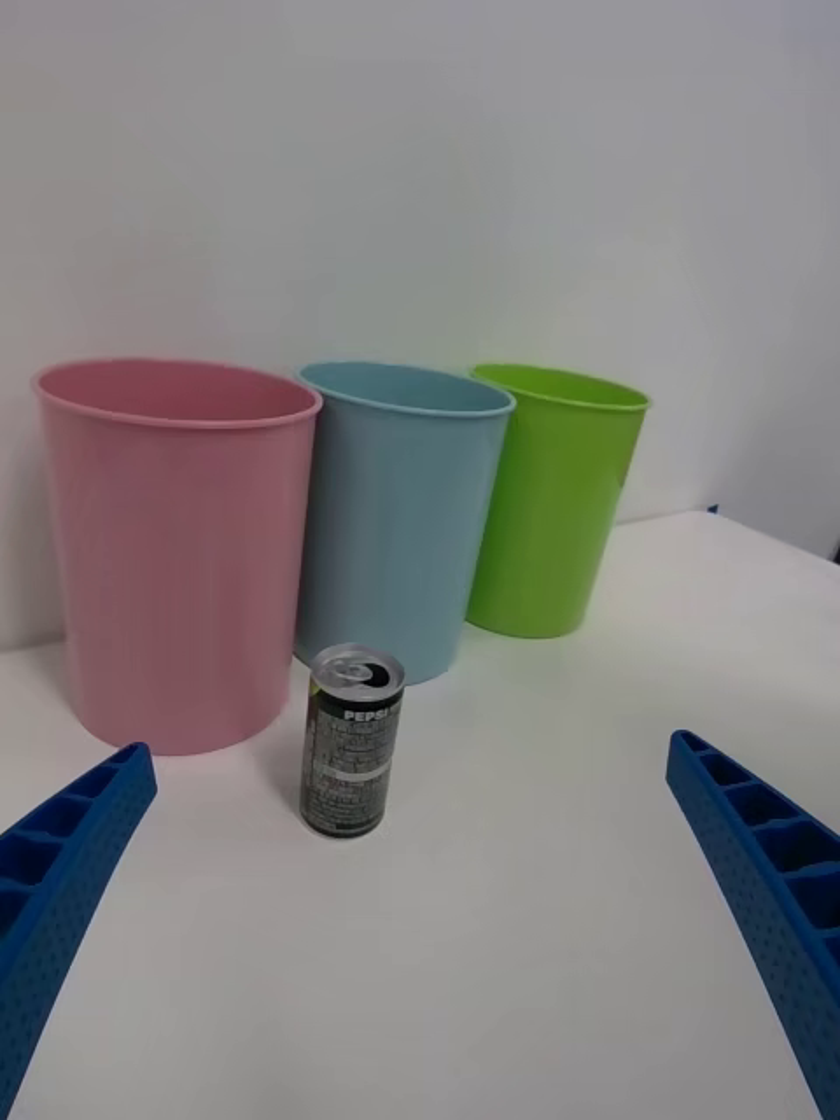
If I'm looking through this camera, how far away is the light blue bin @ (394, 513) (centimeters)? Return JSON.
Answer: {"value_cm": 47.7}
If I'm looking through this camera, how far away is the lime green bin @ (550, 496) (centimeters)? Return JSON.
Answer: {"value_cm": 58.3}
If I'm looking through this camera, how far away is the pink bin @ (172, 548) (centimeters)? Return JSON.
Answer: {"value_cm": 38.2}
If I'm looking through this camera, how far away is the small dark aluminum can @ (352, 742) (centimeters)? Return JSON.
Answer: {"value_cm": 36.9}
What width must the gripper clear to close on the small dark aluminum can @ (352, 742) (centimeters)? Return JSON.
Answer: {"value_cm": 5.0}
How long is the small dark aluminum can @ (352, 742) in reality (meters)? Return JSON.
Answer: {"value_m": 0.109}
